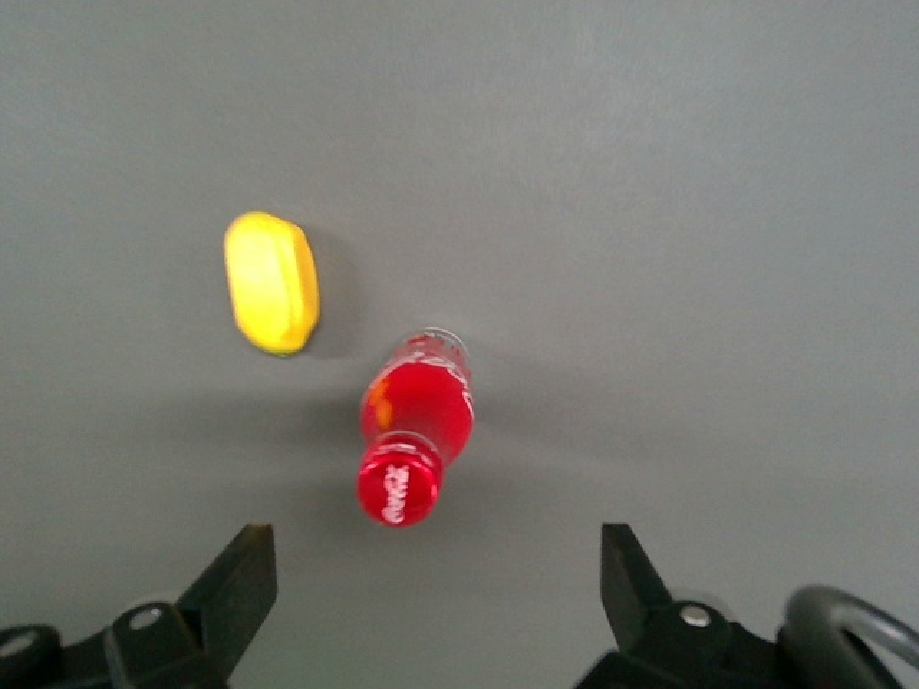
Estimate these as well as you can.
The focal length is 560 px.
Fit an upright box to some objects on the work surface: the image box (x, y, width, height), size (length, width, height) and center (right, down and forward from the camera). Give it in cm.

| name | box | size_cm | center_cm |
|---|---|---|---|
| yellow plastic object | [224, 211, 96, 144] | [7.9, 4.1, 5.0] | [-10.3, -3.5, 32.0] |

